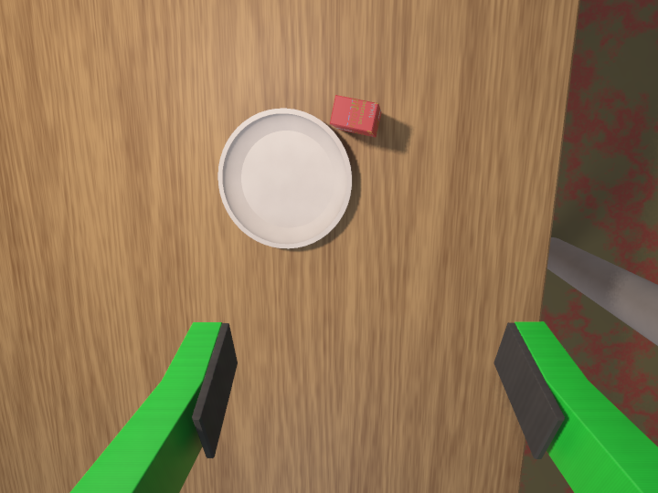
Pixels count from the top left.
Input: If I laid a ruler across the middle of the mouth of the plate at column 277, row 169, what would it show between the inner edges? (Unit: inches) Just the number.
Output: 5
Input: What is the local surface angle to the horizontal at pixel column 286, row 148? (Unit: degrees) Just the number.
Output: 0
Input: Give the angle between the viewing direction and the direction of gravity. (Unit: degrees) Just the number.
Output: 15
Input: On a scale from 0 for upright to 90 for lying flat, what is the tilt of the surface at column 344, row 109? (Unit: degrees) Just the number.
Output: 90
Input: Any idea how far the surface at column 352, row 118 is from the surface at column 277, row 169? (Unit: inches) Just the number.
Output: 4
